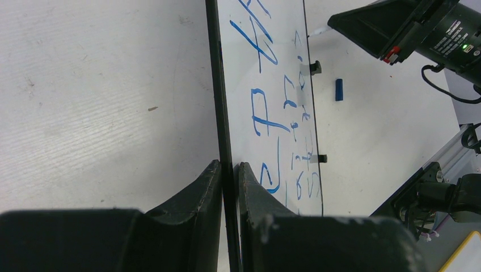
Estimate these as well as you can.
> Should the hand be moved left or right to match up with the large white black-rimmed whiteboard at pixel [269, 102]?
Right.
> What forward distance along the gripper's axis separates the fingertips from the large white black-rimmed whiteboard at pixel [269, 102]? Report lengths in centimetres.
7 centimetres.
